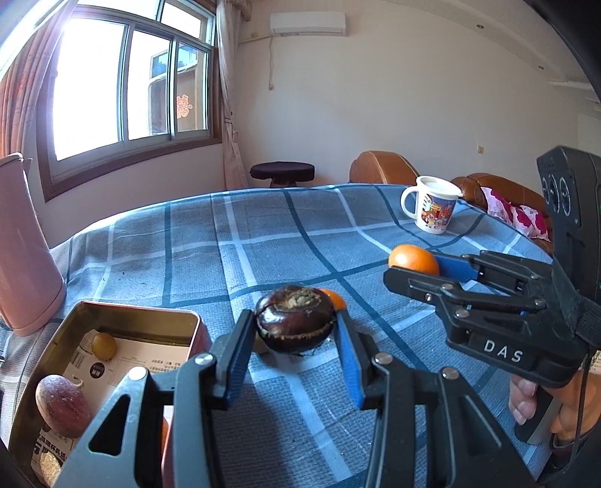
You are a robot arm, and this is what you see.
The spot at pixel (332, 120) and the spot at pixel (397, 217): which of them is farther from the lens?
the spot at pixel (332, 120)

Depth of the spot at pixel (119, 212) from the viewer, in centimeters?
99 cm, roughly.

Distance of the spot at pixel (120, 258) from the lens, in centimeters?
27 cm.

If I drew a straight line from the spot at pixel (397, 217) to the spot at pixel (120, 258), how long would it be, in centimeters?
Estimated: 51 cm.

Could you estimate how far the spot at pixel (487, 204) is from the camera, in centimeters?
162 cm, roughly.

